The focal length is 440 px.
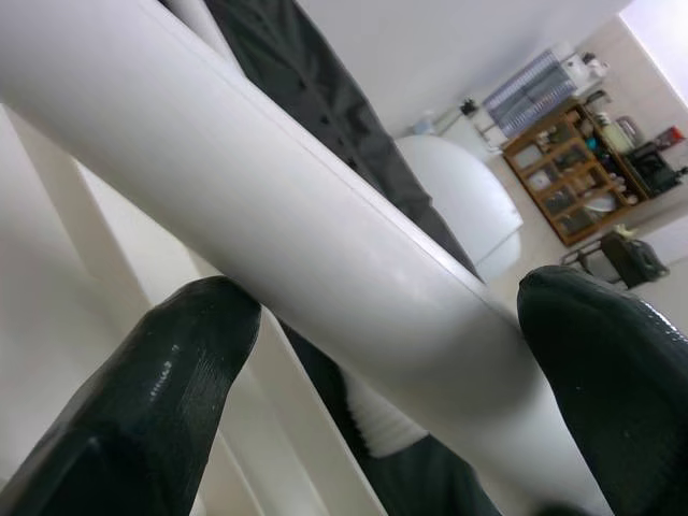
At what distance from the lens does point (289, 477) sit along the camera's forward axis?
22.8 cm

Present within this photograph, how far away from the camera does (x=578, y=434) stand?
0.076 metres

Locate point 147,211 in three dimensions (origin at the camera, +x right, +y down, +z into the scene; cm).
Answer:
(-3.8, -0.9, 8.1)

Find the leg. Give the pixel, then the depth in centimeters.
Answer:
[270, 215], 7.6 centimeters

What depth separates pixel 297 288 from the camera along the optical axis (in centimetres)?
8.0

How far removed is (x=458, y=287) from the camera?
0.084m

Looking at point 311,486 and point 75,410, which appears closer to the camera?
point 75,410

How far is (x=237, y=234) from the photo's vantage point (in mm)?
78

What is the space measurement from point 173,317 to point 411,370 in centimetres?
4.4

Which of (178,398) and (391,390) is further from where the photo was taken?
(391,390)

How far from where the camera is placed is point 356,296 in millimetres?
79

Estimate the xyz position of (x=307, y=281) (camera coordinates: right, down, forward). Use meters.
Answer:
(-0.008, 0.004, 0.079)

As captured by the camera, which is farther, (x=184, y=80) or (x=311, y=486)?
(x=311, y=486)

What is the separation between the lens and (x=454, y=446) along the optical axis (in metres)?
0.093

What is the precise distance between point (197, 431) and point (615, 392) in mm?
64

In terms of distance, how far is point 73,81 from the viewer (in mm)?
69
